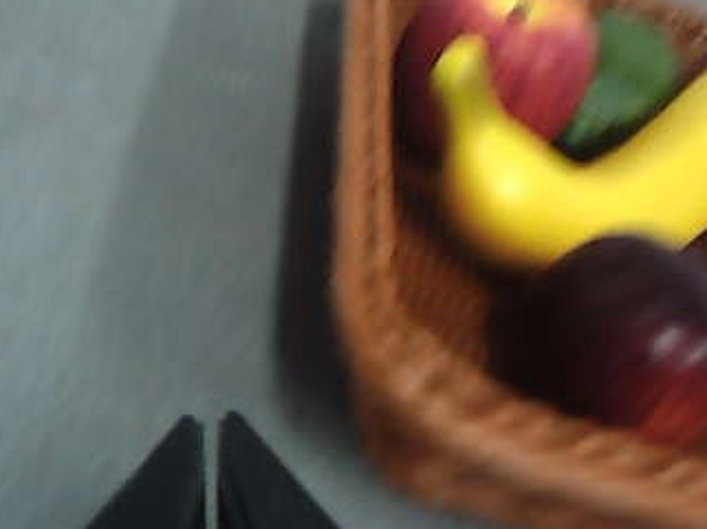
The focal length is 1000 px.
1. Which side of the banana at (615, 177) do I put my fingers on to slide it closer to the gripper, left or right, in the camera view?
Right
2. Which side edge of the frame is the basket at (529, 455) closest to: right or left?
Right
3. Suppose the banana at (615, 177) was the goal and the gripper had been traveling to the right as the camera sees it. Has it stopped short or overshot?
Stopped short
